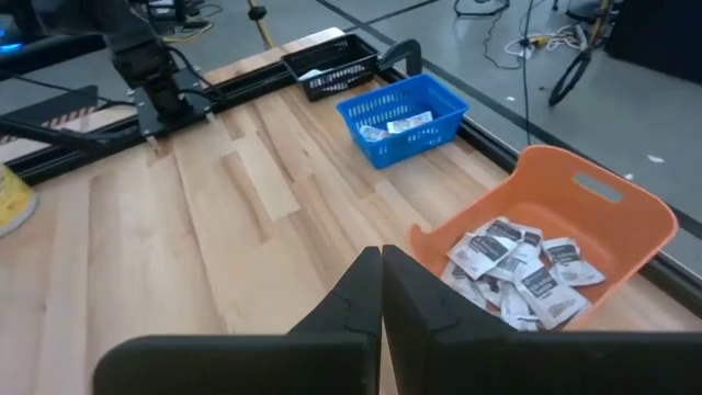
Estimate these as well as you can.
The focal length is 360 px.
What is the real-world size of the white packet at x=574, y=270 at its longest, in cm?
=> Around 5.4 centimeters
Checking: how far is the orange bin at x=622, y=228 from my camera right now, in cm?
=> Around 33.7 centimeters
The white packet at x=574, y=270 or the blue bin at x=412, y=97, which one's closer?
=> The white packet
